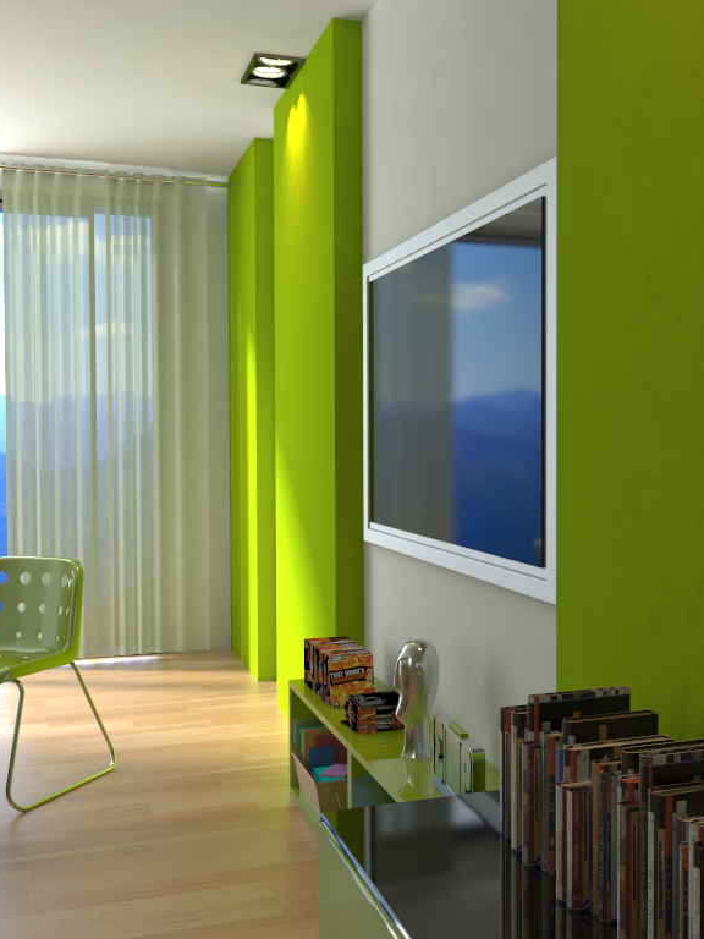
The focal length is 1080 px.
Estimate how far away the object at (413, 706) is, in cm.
278.1
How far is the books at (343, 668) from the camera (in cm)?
345.3
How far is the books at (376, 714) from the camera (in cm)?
307.3
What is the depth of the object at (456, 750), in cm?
242.3
